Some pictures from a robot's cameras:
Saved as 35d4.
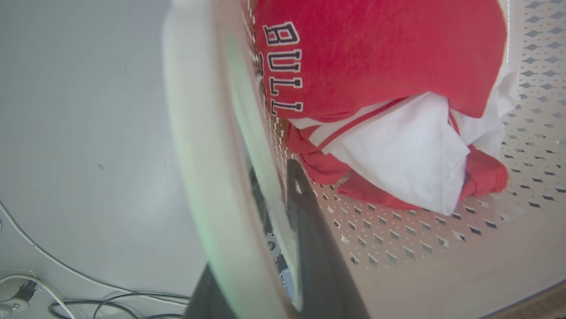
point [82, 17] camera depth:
36.1 centimeters
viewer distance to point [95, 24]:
36.6 centimeters
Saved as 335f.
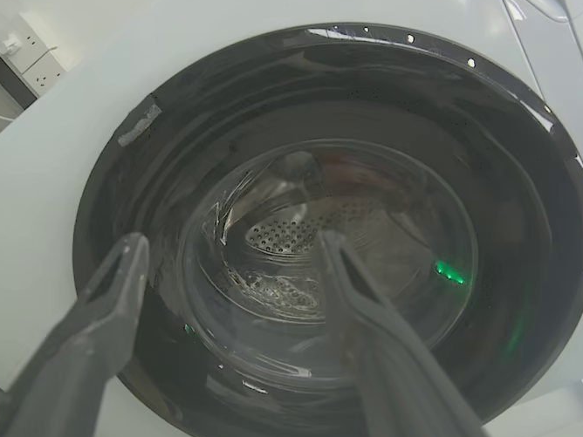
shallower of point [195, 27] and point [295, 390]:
Point [195, 27]
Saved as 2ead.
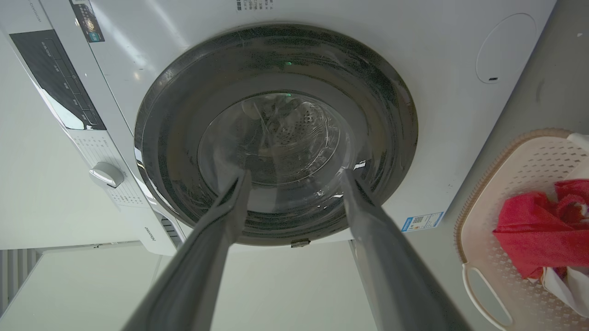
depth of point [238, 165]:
47.9 centimeters
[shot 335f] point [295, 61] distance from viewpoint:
34.7 centimeters
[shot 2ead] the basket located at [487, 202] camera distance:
39.5 centimeters
